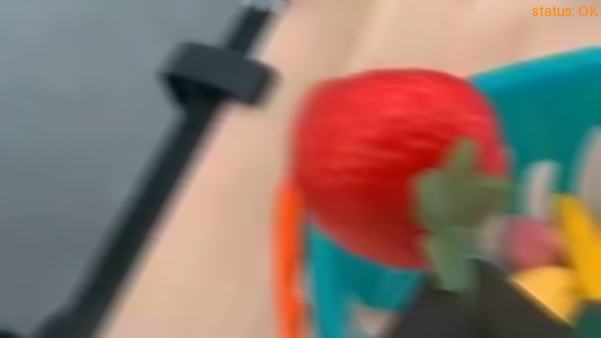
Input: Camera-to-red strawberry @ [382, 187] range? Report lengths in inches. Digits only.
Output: 4.2
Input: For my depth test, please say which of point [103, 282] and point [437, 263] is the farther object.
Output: point [103, 282]
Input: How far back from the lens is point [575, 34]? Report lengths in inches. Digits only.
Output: 13.7
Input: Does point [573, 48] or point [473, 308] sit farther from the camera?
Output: point [573, 48]
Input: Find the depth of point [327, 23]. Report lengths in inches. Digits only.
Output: 14.8
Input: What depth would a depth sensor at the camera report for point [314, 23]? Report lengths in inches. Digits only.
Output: 14.9
